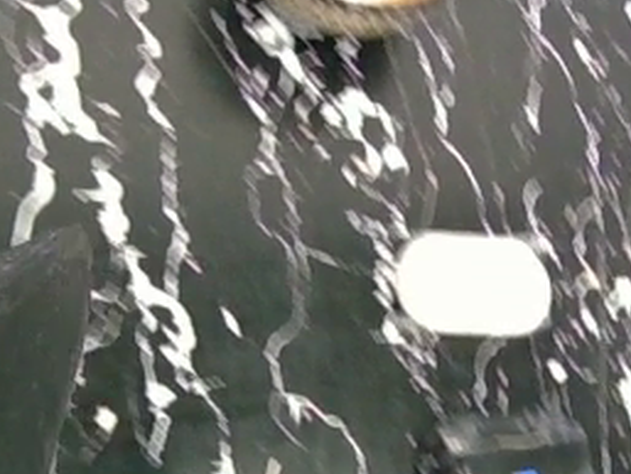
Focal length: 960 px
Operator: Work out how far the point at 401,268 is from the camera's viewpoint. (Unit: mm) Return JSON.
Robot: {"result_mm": 400}
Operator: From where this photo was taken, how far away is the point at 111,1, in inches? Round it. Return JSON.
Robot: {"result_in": 17}
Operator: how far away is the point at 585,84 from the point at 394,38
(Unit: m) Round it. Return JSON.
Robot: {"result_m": 0.10}
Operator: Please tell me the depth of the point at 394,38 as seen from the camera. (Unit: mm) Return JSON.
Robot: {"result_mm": 459}
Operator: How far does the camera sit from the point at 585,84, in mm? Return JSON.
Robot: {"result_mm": 480}
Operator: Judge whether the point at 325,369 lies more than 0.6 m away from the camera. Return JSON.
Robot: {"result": false}
